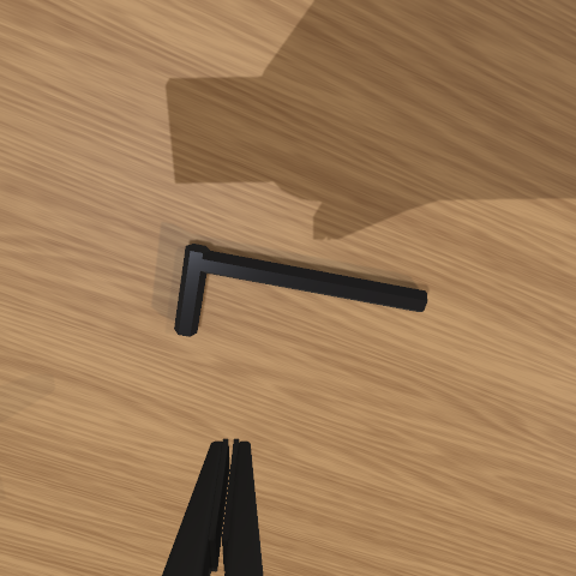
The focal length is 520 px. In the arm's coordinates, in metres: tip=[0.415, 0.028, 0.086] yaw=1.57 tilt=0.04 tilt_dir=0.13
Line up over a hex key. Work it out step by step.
Hex key: at (279, 277)
Where the gripper would land: (249, 280)
Error right in the image ≈ 0.011 m
Error up in the image ≈ 0.002 m
Image right, in the arm's axes = (cos(yaw), sin(yaw)) = (cos(1.57), sin(1.57)) = (0.001, 1.000)
Image up, in the arm's axes = (-sin(yaw), cos(yaw)) = (-1.000, 0.001)
Move = error right × image right + error up × image up = 0.011 × (0.001, 1.000) + 0.002 × (-1.000, 0.001) = (-0.002, 0.011) m
New position = tip + move = (0.415, 0.028) + (-0.002, 0.011) = (0.413, 0.039) m
Length of the move = √((-0.002)² + 0.011²) = 0.011 m
Lined up already (within 0.02 m)? 0.011 < 0.02, so yes
